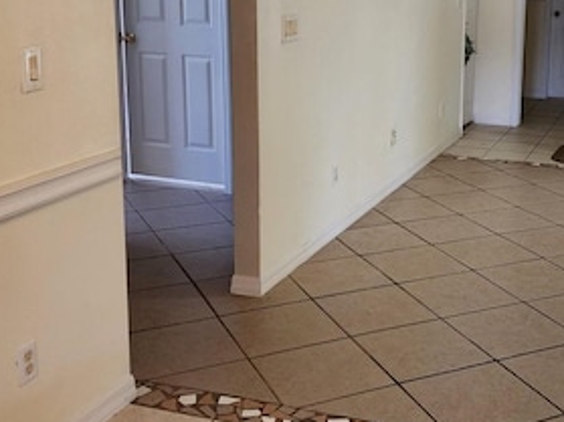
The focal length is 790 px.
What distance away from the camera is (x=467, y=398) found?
2702 mm

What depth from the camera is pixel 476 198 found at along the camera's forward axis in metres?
4.82

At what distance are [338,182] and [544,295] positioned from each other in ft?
4.14

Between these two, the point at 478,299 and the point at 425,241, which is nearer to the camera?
the point at 478,299

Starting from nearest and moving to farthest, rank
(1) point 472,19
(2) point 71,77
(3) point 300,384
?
(2) point 71,77, (3) point 300,384, (1) point 472,19

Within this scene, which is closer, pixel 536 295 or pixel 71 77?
pixel 71 77

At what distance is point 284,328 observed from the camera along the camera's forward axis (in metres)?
3.25

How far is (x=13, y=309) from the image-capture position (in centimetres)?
230

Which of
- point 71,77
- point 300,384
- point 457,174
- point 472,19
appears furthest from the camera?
point 472,19

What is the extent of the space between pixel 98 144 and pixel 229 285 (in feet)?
4.39

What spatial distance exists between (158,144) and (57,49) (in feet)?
9.95

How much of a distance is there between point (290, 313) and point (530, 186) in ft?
7.75

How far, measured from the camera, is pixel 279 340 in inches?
124

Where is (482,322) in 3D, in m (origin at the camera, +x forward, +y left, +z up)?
(3.23, -0.82, -0.45)

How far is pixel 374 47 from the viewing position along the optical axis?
4409mm

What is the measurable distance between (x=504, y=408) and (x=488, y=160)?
3341 millimetres

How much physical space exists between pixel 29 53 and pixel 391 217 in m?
2.70

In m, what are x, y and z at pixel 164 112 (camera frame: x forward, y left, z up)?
(5.20, 0.73, 0.64)

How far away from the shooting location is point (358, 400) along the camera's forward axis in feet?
8.96

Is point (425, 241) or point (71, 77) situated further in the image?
point (425, 241)

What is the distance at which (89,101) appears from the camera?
2.44 meters

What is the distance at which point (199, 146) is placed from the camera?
515 cm

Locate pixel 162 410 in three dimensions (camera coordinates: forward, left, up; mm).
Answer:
(2746, 367, -631)
